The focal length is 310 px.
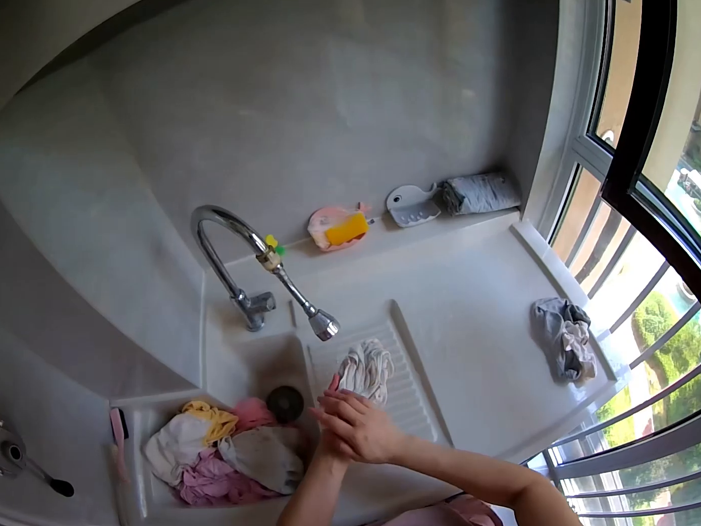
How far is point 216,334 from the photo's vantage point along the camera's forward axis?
2.317 feet

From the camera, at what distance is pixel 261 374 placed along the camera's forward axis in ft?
2.765

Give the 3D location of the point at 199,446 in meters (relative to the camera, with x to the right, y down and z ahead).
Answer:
(-0.329, 0.407, 0.538)

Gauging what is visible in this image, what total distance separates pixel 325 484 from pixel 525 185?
0.822 metres

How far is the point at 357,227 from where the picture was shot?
77.5 centimetres

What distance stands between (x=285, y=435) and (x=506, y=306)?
60.4 cm

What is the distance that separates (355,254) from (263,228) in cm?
23.5

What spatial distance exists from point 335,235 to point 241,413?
509mm

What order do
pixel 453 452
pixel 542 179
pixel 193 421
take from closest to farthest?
pixel 453 452 < pixel 193 421 < pixel 542 179

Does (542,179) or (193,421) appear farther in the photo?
(542,179)

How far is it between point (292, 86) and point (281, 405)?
866mm

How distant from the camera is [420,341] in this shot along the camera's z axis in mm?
650

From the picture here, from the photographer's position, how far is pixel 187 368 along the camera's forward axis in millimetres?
554

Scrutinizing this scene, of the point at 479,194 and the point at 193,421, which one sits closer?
the point at 193,421

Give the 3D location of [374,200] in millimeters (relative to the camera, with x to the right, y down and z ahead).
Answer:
(62, -160, 792)

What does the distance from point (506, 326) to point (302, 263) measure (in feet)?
1.671

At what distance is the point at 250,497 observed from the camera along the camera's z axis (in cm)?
50.2

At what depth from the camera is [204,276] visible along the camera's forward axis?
77.9 cm

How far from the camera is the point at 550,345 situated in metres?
0.556

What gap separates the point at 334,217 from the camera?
0.778 meters

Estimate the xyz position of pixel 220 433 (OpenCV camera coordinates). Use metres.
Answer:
(-0.299, 0.396, 0.597)

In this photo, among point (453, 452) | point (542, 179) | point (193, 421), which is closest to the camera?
point (453, 452)
